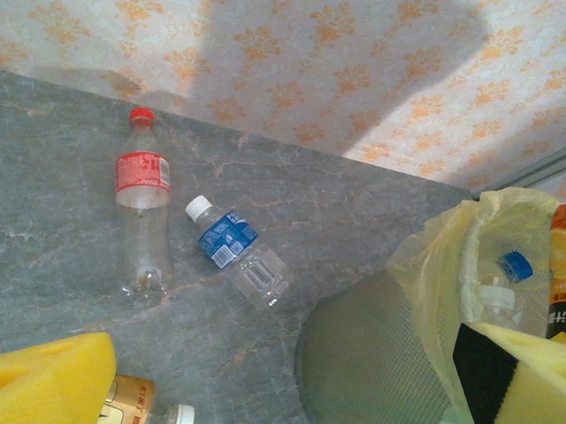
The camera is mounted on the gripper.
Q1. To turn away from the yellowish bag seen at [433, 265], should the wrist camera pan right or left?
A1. left

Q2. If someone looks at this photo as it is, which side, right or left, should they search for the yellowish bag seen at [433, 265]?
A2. right

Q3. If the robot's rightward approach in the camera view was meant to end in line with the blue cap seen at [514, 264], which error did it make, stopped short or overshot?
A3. stopped short

